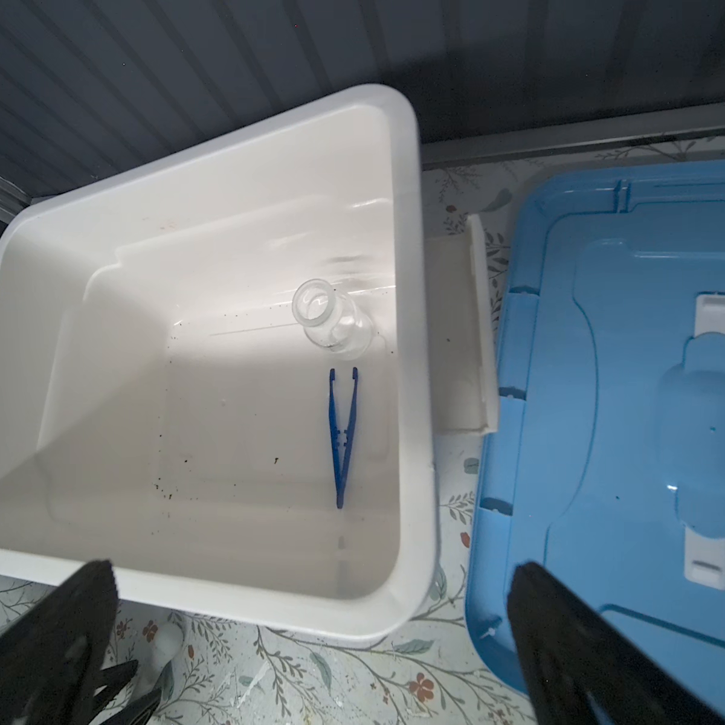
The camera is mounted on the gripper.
Prompt: If I add a logo on one half, which half makes it overlap the lid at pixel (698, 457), right or left?
Response: Right

Prompt: For a grab at the centre of this view, which way should the robot correct to get the lid, left or right?
Response: Right

Prompt: Dragging the white bin at pixel (138, 436) to the right in the image: away from the centre or toward the centre?
Response: Toward the centre

